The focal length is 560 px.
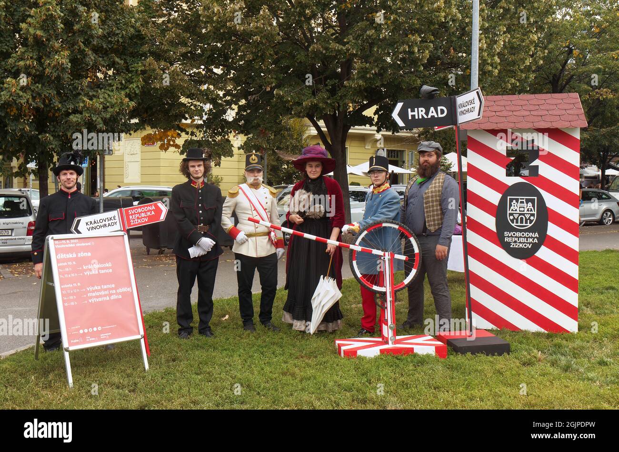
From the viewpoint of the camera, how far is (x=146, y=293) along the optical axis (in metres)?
9.02

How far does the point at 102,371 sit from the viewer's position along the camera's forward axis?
4871 mm

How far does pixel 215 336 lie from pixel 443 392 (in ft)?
8.73

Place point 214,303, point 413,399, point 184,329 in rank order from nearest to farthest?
point 413,399 < point 184,329 < point 214,303

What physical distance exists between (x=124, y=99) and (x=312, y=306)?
7.45m

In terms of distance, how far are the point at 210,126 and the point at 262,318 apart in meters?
8.16

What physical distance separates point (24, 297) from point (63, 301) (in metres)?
4.45

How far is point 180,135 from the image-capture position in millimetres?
14812

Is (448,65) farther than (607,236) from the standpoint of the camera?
No

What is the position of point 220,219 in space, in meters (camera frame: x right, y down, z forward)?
(-0.97, -0.07, 6.11)

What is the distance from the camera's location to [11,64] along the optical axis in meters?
10.2

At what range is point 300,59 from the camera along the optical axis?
1266 centimetres

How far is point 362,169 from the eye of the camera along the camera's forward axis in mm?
21594

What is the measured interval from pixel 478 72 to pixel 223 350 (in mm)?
9638

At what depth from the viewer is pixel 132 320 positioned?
5.14m

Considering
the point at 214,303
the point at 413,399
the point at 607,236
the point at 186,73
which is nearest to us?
the point at 413,399

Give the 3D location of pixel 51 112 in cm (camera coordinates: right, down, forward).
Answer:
(-501, -221, 1085)

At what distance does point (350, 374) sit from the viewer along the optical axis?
15.4ft

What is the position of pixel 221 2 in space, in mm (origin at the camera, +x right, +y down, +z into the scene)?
(-1890, -4816, 12031)

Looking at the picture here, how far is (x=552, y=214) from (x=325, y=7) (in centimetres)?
857

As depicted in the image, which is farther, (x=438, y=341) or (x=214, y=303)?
(x=214, y=303)

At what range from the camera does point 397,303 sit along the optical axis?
25.6 feet
